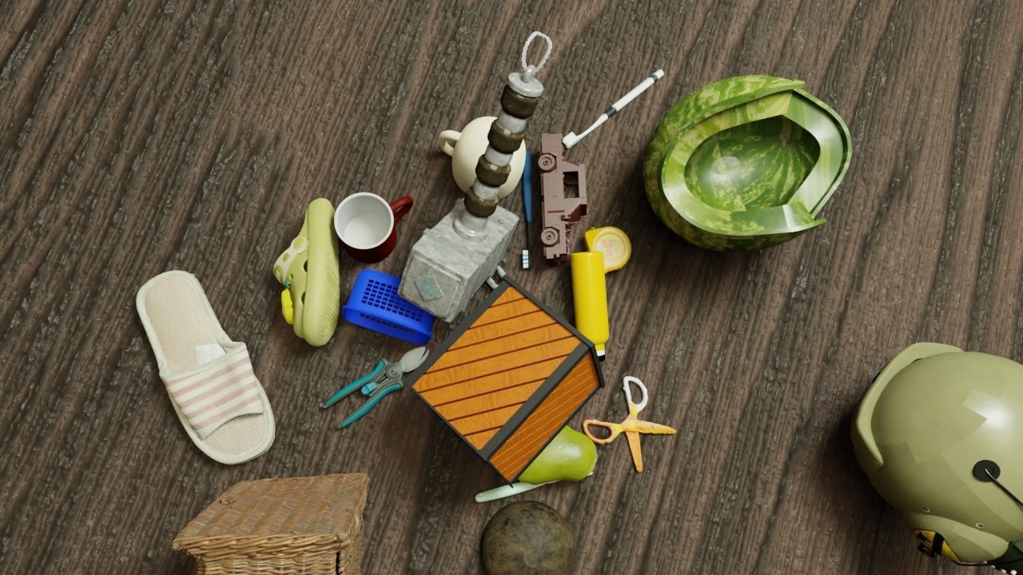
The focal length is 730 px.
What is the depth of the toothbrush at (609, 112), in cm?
104.5
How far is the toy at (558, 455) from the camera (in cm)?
92.7
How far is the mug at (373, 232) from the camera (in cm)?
94.5
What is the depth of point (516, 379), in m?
0.80
